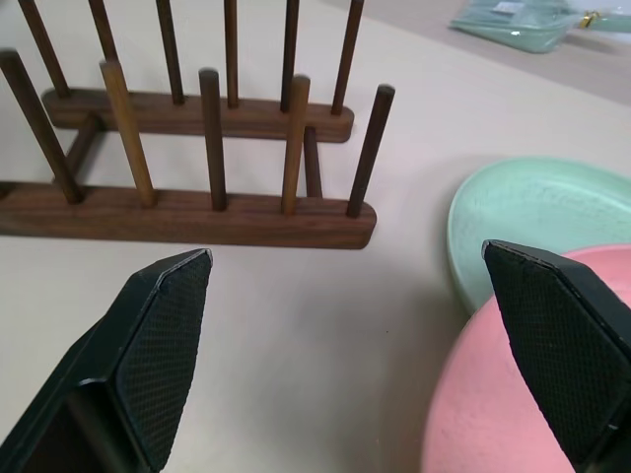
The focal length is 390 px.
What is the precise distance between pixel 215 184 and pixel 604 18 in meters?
0.537

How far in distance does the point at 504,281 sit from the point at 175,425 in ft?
0.263

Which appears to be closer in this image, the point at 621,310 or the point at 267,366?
the point at 621,310

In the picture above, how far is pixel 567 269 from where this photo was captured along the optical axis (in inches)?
2.97

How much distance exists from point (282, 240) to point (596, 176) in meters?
0.237

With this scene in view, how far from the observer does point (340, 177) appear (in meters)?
0.259

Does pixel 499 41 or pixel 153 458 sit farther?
pixel 499 41

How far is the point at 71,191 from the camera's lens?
0.193 meters

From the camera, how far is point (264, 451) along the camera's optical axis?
15.2 centimetres

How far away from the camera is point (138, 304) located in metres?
0.068

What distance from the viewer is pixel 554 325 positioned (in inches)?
2.91

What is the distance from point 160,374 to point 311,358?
0.382 feet

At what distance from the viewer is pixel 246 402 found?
16.3cm

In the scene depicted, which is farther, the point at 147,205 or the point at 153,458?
the point at 147,205

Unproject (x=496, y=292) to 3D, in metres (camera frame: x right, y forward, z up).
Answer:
(0.047, 0.098, -0.014)

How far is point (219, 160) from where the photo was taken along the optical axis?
0.608ft

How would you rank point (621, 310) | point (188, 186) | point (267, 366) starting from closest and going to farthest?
point (621, 310), point (267, 366), point (188, 186)

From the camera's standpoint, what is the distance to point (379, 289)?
0.674ft

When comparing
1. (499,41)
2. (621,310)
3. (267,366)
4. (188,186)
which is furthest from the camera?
(499,41)

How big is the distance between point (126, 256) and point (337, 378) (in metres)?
0.124

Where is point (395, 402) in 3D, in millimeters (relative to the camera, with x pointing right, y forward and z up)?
(37, 169, -73)

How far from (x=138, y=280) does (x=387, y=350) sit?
0.454ft

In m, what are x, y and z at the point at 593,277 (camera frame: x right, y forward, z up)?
(0.054, 0.073, -0.008)
